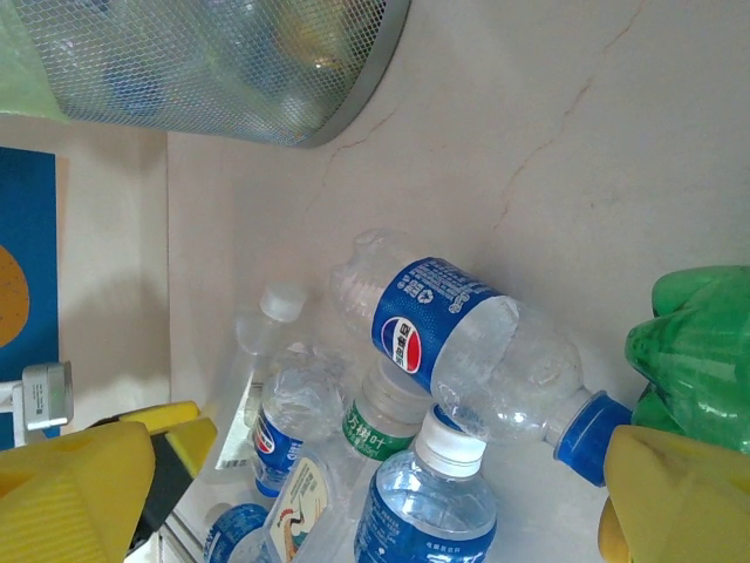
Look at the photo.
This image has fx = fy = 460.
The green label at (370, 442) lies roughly 15.8 cm from the fingertips.
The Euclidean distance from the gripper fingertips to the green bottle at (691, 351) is 9.2 cm.
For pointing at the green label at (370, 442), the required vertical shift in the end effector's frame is down.
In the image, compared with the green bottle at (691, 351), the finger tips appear lower.
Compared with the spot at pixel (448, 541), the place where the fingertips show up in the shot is higher.
